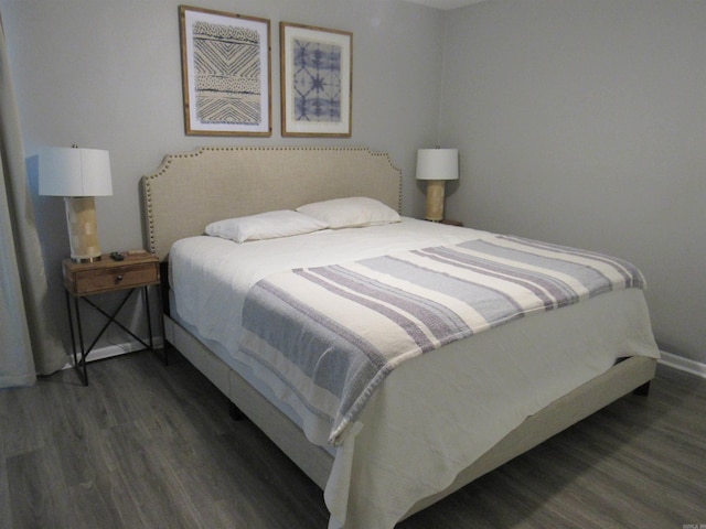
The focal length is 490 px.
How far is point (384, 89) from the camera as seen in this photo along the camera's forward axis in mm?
3852

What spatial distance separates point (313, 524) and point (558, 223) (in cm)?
272

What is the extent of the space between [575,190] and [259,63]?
2.29 m

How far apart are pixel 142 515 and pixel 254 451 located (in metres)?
0.48

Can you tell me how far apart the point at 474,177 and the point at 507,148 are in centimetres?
39

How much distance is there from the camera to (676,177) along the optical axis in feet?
9.28

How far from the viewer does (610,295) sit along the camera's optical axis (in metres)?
2.20

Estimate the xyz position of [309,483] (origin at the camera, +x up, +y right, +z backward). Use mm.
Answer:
(-836, -166, -1861)

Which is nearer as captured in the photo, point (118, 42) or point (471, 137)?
point (118, 42)

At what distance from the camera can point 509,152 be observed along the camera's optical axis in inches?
148

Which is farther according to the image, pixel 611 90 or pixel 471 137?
pixel 471 137

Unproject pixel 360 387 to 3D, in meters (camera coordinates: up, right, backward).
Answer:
(-0.35, 0.02, -1.39)

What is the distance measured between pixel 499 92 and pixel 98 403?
3.40 m

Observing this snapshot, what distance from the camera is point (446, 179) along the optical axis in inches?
154

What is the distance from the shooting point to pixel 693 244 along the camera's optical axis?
2.81 metres

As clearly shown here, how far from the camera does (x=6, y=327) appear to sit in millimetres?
2488

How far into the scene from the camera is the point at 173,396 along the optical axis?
2498mm

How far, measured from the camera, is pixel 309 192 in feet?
11.6

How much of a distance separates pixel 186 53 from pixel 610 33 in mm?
2597

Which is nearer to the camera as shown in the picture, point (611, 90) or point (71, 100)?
point (71, 100)

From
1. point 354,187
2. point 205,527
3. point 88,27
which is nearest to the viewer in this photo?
point 205,527

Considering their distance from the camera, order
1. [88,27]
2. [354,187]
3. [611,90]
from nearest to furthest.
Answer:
[88,27]
[611,90]
[354,187]

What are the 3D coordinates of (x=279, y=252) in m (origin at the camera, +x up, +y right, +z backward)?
(0.06, -0.37, -2.46)
